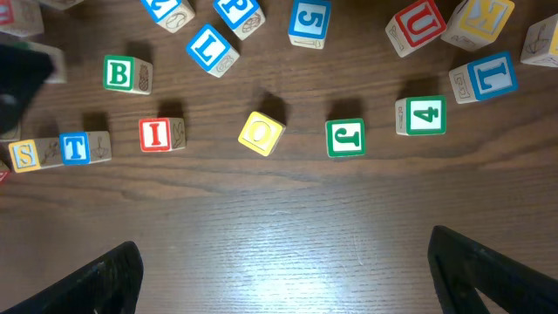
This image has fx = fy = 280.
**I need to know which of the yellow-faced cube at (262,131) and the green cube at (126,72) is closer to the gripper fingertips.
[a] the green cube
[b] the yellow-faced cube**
b

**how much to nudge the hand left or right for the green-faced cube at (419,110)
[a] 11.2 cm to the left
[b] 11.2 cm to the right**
b

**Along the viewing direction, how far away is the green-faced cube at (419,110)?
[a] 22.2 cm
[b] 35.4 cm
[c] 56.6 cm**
a

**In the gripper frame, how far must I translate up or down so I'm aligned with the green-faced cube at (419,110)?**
1.1 cm up

